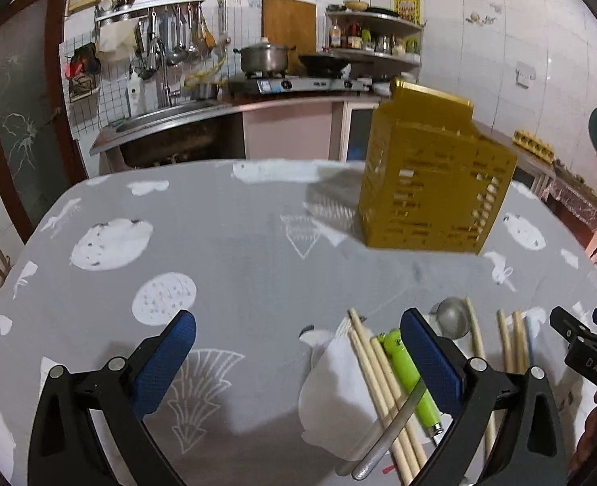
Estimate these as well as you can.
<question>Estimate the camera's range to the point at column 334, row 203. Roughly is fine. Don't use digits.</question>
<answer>twelve inches</answer>
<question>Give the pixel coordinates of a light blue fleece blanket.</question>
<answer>not found</answer>
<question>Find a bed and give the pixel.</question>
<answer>no bed in view</answer>
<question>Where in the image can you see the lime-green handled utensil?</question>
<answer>column 412, row 385</answer>
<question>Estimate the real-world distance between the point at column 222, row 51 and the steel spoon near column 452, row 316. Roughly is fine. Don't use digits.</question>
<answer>sixty-one inches</answer>
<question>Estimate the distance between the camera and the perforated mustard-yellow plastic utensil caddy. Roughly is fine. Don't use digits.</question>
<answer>eight inches</answer>
